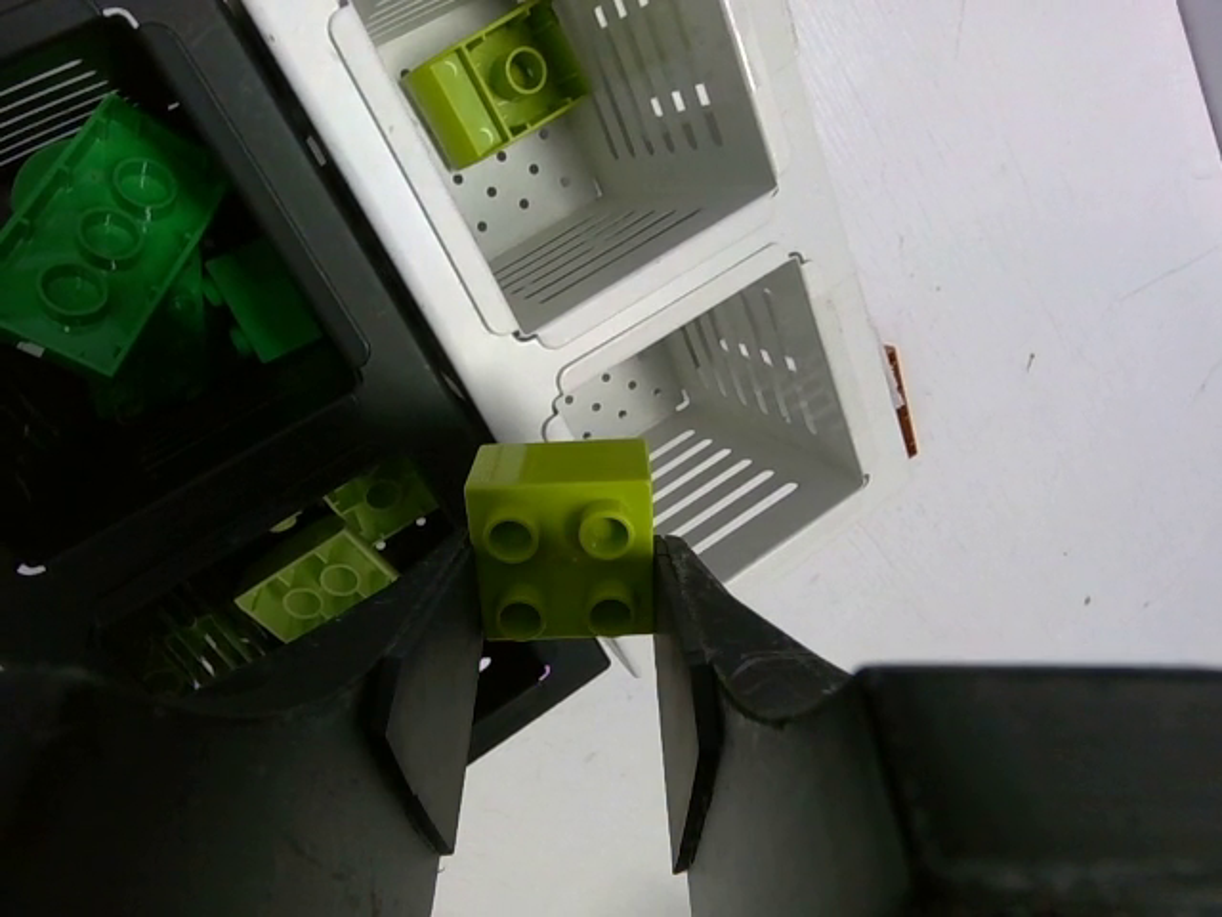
Q: Please identify which of the lime-green four-stud plastic brick near (558, 511) and the white container near (676, 266) is nearest the camera. Answer in a sentence.
A: It's the lime-green four-stud plastic brick.
